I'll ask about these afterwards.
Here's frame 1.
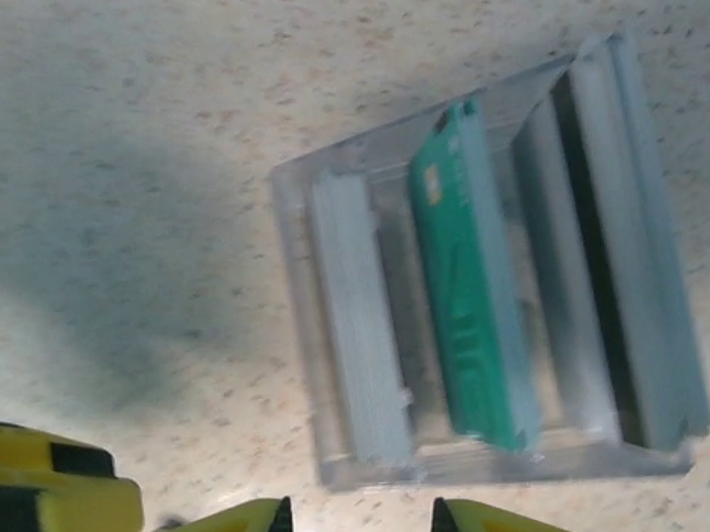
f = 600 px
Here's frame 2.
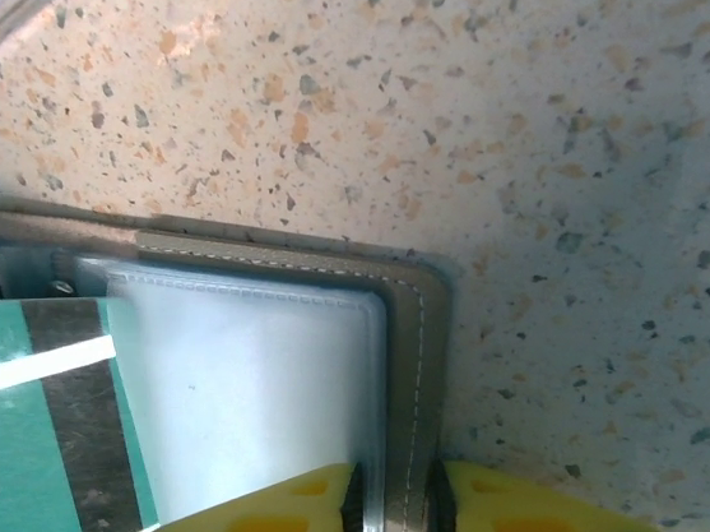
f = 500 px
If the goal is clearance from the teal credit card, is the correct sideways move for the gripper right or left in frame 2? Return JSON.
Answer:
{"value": "right"}
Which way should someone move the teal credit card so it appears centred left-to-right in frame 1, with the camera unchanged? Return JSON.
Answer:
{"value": "left"}
